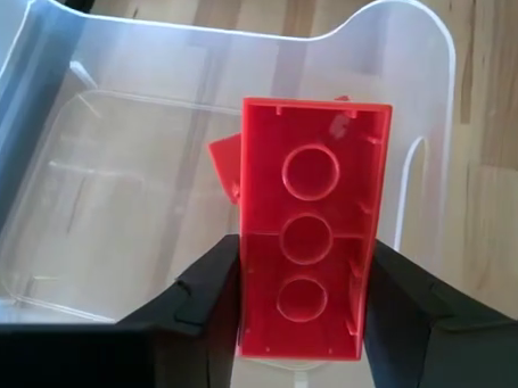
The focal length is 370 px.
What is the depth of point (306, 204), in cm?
8.5
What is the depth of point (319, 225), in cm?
8.6
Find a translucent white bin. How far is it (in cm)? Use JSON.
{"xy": [122, 211], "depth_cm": 18.3}
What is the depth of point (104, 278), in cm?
17.5
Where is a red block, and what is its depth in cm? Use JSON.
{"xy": [312, 141], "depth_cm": 8.2}
